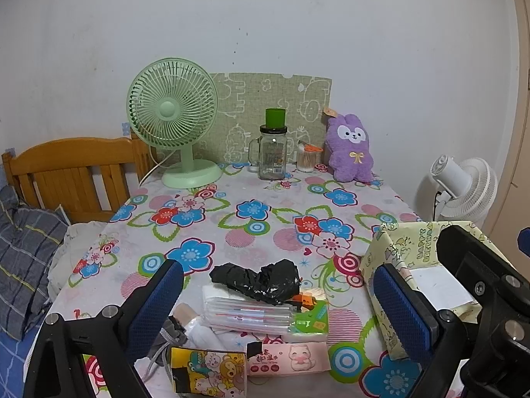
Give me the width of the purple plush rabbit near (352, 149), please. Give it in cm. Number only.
13.4
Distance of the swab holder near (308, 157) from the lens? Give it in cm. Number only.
68.4
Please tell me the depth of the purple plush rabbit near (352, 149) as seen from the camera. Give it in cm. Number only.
64.0
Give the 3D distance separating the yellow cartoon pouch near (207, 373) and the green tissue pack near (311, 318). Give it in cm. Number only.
13.5
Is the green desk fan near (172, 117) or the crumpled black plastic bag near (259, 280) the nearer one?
crumpled black plastic bag
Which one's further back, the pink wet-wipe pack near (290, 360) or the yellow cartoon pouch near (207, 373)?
pink wet-wipe pack
